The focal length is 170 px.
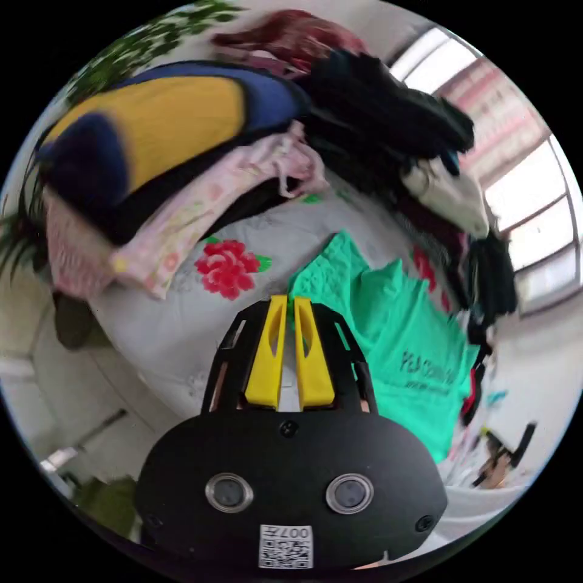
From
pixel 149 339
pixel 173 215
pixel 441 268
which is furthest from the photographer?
pixel 441 268

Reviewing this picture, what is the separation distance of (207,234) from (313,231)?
0.179 m

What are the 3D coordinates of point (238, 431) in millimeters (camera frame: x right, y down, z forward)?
(-18, 43, 44)

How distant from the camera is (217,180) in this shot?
133 mm

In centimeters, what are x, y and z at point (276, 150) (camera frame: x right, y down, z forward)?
(-2.3, -19.4, 17.7)

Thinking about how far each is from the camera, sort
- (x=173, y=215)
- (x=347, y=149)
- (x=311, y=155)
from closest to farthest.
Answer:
(x=173, y=215), (x=311, y=155), (x=347, y=149)

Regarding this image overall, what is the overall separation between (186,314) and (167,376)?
8.1 centimetres

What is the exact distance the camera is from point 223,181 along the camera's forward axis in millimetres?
139

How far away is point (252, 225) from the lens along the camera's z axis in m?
0.254

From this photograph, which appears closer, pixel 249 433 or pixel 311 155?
pixel 249 433

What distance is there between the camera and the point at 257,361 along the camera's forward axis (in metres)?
0.075

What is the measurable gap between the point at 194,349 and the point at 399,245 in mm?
508

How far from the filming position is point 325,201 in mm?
331

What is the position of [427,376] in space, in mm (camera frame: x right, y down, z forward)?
(336, 200, 327)

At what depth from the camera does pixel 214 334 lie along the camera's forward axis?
19.5 cm

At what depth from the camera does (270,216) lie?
0.270 meters

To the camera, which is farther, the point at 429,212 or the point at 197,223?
the point at 429,212

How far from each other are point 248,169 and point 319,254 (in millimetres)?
174

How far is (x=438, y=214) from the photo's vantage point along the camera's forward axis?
1.116 feet

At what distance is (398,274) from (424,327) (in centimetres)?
22.9

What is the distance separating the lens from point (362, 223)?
0.359 meters

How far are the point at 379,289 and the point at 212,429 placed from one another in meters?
0.265

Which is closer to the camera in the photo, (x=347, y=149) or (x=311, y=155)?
(x=311, y=155)
